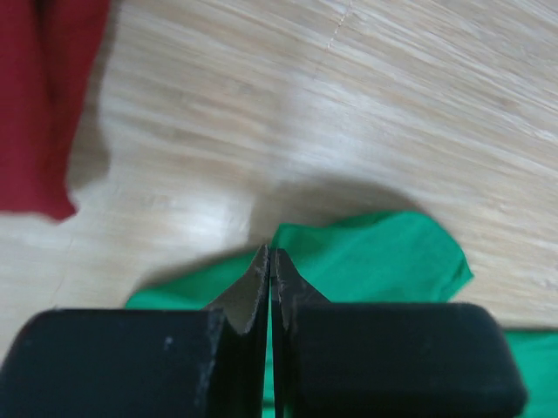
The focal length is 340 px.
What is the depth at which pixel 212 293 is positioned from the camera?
0.19 metres

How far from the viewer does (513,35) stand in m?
0.15

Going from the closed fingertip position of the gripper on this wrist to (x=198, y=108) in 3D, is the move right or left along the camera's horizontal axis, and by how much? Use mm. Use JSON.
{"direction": "left", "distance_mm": 32}

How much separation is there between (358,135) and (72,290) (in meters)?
0.17

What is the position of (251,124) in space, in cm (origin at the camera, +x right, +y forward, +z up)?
(-1.3, 15.4, 3.9)

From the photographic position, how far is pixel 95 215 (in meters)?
0.16

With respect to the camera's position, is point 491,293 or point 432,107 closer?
point 432,107

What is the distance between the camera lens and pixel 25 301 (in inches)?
7.00

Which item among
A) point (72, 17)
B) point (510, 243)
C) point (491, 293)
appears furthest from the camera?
point (491, 293)

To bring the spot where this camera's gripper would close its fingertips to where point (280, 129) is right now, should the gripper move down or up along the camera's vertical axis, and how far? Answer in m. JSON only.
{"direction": "up", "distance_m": 0.056}

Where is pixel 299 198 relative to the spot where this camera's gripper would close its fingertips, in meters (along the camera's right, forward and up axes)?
(0.013, 0.028, 0.024)

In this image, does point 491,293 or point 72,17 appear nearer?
point 72,17

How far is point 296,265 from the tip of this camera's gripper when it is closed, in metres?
0.04

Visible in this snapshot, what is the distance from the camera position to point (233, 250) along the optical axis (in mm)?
185

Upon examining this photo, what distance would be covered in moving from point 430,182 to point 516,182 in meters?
0.06

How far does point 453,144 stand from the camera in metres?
0.18

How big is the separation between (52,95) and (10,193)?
3.8cm

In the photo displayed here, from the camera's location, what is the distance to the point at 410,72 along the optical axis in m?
0.15

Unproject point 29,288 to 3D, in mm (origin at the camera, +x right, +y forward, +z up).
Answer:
(-129, 174, -40)

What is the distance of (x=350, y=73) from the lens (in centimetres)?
15.1

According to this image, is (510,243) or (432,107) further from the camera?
(510,243)

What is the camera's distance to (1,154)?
0.11m

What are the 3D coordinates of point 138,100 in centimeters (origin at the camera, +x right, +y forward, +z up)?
(-5.8, 14.0, 4.6)

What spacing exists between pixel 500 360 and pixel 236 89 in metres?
0.14

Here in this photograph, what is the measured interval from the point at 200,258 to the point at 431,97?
0.464ft

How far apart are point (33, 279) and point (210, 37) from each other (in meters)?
0.15

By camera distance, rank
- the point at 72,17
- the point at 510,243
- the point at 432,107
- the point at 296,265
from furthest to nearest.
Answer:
1. the point at 510,243
2. the point at 296,265
3. the point at 432,107
4. the point at 72,17
